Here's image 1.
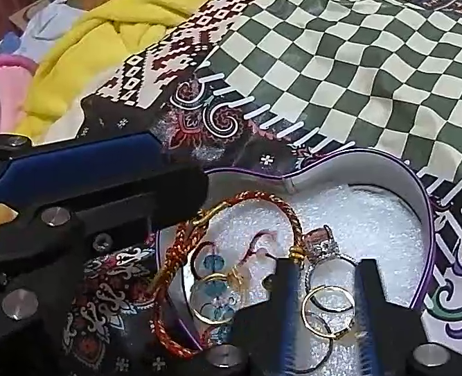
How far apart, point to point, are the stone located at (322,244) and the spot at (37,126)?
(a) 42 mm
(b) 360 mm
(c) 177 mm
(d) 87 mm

b

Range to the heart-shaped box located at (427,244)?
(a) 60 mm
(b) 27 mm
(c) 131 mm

c

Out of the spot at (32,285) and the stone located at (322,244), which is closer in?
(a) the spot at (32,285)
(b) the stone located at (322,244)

a

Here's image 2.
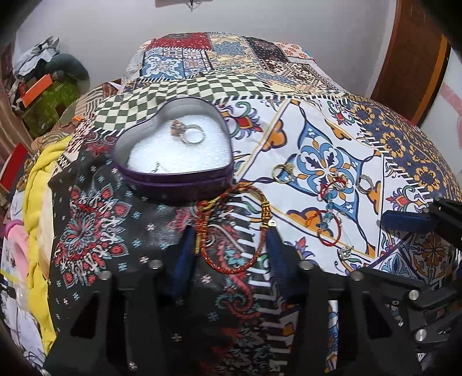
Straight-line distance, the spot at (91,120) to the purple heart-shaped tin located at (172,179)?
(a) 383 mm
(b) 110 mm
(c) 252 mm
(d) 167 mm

c

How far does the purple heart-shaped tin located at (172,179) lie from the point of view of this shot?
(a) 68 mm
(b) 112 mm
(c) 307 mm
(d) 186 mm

b

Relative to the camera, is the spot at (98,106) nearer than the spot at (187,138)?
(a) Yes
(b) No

b

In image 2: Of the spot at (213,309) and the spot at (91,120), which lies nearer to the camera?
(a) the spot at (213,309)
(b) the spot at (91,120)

a

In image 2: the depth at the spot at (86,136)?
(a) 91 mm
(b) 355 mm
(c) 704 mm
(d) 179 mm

d

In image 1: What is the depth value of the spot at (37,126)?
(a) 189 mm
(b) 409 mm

b

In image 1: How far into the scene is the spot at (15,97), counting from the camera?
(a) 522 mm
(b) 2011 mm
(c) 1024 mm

a

